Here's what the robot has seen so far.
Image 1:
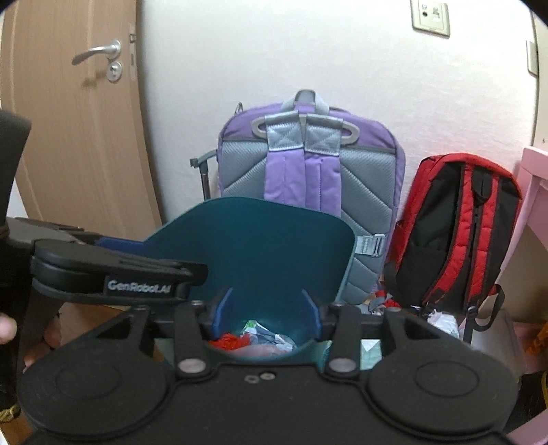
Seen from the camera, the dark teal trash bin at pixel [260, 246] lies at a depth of 0.377m.
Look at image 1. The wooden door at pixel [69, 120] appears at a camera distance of 0.518m.
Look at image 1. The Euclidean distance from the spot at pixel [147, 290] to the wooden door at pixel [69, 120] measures 0.758m.
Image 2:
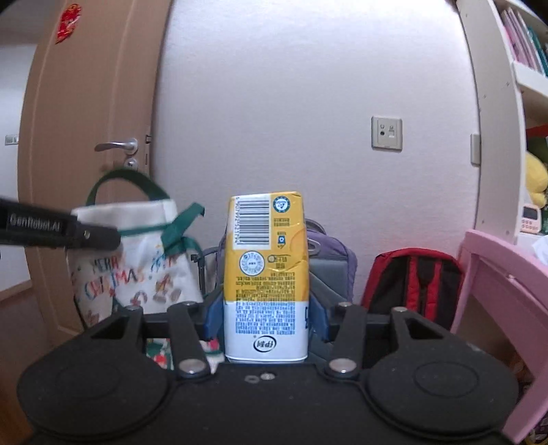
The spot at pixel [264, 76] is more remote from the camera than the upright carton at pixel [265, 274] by 0.502m.
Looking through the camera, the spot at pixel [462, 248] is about 0.528m away.
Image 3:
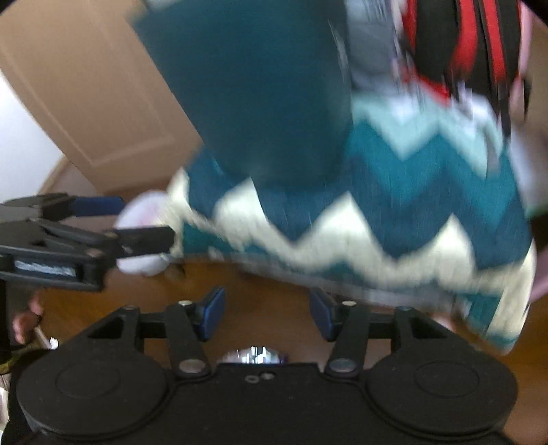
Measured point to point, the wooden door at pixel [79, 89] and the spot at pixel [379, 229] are 1.000m apart.
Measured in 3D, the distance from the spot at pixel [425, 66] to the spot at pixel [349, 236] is 0.386m.
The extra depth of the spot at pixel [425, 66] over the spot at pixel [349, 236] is 0.051m.
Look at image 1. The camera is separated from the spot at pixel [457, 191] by 0.385m.
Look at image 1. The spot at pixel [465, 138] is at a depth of 0.383m.
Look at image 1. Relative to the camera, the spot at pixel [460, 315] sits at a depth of 0.440m.
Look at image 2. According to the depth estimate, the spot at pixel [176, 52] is 0.650m from the camera.
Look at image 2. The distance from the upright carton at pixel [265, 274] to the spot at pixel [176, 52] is 0.874m.
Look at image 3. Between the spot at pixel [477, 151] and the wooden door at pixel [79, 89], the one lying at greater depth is the wooden door at pixel [79, 89].
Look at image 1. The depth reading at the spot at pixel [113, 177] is 0.617m.
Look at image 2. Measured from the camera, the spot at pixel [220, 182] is 0.717m away.
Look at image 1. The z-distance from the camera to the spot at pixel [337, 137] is 0.309m.
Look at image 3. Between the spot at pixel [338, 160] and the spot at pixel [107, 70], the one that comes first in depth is the spot at pixel [338, 160].
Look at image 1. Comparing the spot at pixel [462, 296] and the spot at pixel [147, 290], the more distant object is the spot at pixel [462, 296].
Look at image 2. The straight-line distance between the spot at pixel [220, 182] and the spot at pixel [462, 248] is 0.705m.
